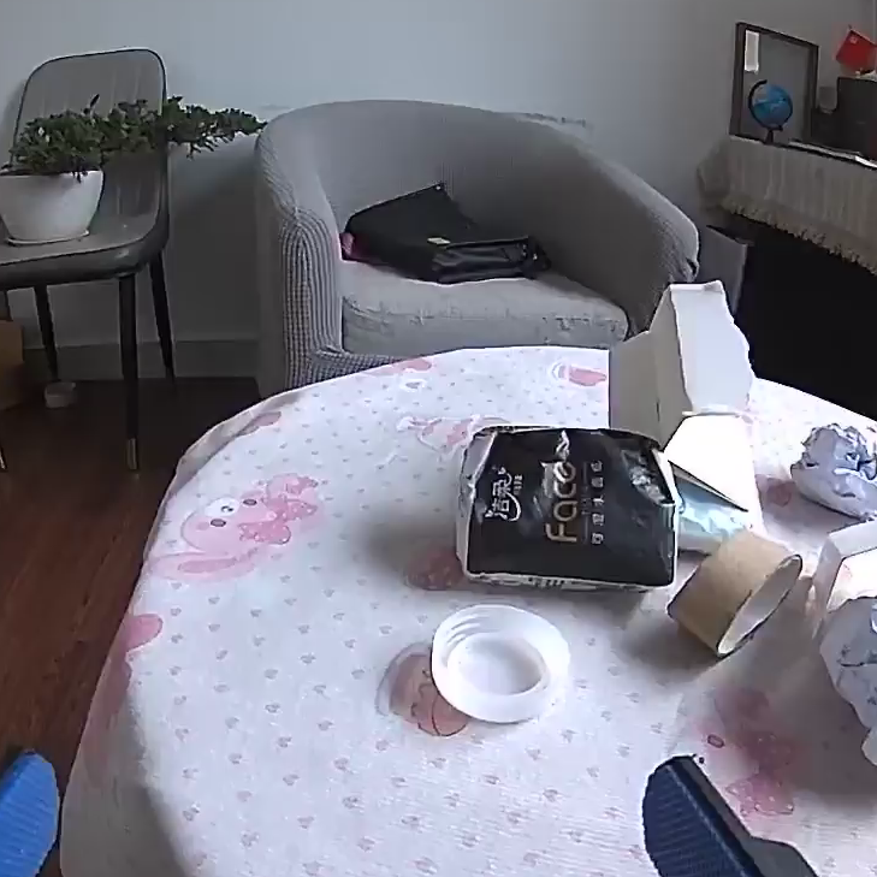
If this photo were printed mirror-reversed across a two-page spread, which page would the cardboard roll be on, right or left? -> left
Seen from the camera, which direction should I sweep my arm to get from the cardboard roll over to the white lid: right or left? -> left
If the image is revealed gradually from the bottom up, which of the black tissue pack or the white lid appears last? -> the black tissue pack
